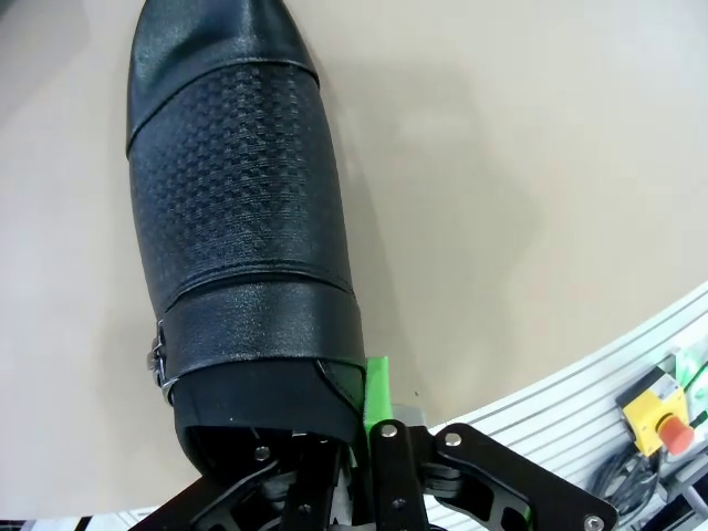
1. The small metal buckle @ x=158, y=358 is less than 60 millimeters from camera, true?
No
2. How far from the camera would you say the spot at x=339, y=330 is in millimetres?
113
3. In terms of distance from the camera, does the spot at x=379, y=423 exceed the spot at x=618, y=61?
No
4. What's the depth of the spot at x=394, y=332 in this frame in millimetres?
202
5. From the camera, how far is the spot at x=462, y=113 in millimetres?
167
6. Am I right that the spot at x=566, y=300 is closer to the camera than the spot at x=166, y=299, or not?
No
